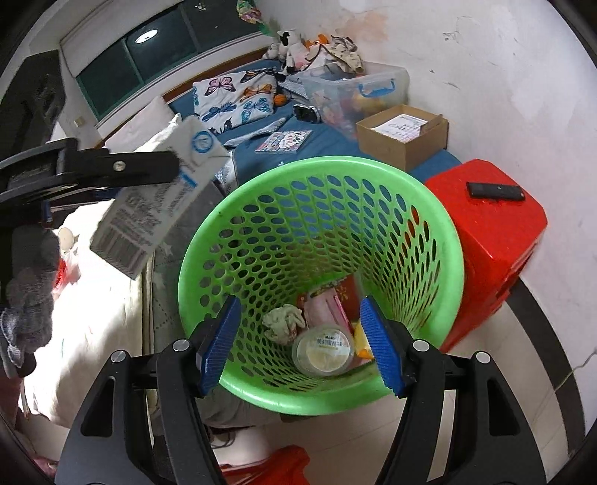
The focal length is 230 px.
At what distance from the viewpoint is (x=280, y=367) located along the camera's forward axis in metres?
0.244

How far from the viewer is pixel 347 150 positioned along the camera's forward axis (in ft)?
2.468

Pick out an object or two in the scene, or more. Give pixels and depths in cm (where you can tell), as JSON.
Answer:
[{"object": "black remote", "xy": [494, 191], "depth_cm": 35.8}, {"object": "crumpled tissue", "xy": [284, 323], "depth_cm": 31.9}, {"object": "red stool", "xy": [496, 224], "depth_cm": 33.0}, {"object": "basket", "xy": [440, 239], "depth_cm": 17.4}, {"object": "clear plastic cup", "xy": [323, 351]}]

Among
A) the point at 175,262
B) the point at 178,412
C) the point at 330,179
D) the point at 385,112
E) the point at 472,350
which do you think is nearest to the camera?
the point at 178,412

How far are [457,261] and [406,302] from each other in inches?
5.32

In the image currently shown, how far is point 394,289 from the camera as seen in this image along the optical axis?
313mm

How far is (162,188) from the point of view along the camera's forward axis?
0.116m

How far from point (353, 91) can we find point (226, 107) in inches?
39.29

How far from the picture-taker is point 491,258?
0.301m

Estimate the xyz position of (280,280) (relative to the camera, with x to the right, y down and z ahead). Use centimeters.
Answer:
(-3.3, 6.5, 37.3)

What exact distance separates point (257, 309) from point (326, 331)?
0.105 metres

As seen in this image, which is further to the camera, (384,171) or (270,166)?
(270,166)

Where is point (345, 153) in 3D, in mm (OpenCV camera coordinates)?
(154, -299, 745)

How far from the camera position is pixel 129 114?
1607mm

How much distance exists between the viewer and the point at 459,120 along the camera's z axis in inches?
20.82

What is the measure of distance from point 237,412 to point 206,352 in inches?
10.52

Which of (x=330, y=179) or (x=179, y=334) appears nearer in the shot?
(x=179, y=334)

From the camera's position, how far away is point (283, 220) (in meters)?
0.324
